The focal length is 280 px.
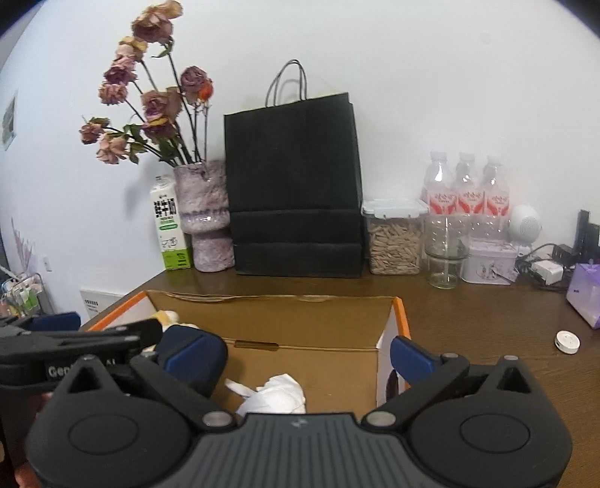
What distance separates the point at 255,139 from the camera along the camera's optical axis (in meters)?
0.47

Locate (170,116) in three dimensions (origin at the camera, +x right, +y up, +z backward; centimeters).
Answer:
(-23.9, 28.2, -41.4)

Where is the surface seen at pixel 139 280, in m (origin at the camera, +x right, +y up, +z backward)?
(-0.567, -0.033, -0.860)

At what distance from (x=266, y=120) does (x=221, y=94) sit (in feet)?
0.69

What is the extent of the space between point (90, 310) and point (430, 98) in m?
1.50

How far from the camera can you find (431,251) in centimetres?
44.8

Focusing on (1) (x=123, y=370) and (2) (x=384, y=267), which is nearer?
(1) (x=123, y=370)

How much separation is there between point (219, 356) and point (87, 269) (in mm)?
1117

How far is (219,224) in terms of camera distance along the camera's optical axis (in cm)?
55.8

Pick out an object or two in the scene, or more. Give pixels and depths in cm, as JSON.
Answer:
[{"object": "white wall", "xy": [431, 94], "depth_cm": 43.4}, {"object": "wooden desk", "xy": [488, 319], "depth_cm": 32.7}]

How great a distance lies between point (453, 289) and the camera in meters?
0.42

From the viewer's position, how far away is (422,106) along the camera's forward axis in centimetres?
45.2

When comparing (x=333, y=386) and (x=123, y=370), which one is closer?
(x=123, y=370)

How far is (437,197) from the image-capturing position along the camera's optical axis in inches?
18.37

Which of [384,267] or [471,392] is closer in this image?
[471,392]

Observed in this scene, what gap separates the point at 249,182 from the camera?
0.51m

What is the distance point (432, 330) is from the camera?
12.97 inches

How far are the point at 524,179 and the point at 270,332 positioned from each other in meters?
0.59
